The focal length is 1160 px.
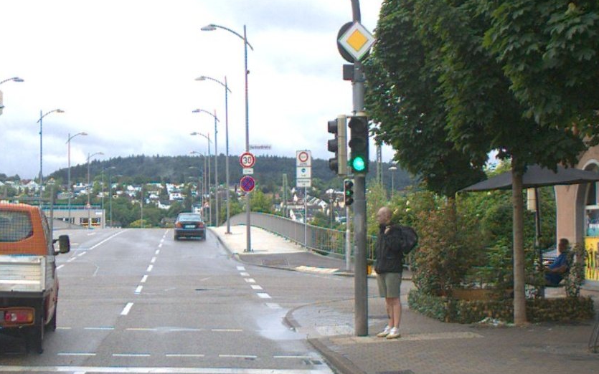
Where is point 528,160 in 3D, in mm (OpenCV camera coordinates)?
(3498, -380, 18094)

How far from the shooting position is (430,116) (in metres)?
22.3

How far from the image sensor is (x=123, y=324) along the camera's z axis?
19.5 metres

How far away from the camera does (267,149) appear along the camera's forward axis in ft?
152

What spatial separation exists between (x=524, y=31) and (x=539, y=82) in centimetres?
61

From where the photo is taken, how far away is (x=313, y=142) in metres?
46.2

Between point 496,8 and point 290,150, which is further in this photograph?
point 290,150

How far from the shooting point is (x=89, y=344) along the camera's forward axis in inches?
626

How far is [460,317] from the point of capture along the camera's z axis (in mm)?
19024

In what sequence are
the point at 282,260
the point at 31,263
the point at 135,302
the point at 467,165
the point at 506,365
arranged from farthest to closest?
1. the point at 282,260
2. the point at 135,302
3. the point at 467,165
4. the point at 31,263
5. the point at 506,365

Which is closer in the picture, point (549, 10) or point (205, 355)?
point (549, 10)

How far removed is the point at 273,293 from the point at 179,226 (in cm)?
3204

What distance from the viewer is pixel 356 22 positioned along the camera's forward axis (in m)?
17.5

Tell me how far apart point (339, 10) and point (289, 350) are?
5049 millimetres

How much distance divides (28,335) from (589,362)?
6850mm

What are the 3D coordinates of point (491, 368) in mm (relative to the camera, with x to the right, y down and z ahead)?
(2021, 1838, 12409)

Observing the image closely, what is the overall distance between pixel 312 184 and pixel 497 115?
28.2m

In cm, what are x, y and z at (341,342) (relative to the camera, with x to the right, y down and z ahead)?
(58, 209, 1627)

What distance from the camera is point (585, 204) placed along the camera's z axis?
27845 millimetres

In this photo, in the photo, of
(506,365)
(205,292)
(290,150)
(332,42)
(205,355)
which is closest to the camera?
(506,365)

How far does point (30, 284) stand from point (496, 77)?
7795 millimetres

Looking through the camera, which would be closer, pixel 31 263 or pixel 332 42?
pixel 31 263

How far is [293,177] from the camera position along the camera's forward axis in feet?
152
